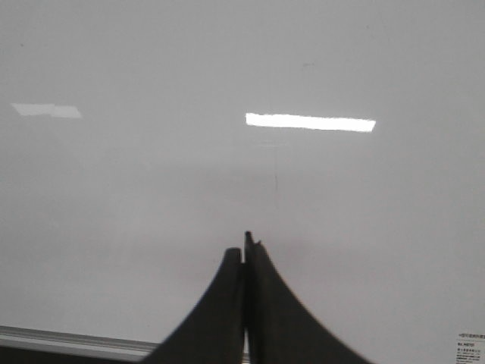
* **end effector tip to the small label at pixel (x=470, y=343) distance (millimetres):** 295
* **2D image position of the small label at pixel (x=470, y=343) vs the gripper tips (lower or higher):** lower
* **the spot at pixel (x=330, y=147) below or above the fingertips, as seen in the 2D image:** above
